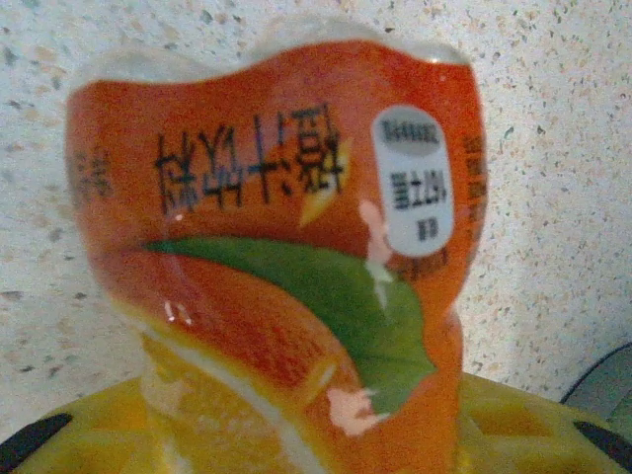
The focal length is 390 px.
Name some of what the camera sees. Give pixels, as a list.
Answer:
- crushed orange bottle (276, 247)

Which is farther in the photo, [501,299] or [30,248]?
[501,299]

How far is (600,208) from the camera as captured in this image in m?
0.18

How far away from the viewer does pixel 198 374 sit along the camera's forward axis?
5.7 centimetres

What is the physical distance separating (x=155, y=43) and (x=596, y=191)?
188 mm

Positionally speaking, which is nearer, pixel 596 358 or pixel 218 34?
pixel 218 34

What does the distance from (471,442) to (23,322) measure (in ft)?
0.31

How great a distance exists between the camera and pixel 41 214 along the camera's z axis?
8.5 centimetres

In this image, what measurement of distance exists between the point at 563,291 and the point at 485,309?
0.161 ft

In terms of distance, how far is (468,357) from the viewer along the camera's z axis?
0.14 meters

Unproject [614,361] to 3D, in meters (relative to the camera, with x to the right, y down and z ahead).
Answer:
(0.141, 0.059, 0.180)

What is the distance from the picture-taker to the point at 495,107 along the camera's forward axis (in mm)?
143

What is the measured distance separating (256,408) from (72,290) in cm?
6.0

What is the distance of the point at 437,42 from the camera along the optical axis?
12.9 cm

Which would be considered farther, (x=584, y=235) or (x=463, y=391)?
(x=584, y=235)

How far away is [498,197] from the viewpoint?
5.74 inches

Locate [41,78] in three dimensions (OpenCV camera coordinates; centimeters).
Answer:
(-6.0, -3.5, 8.3)

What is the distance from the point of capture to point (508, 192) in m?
0.15
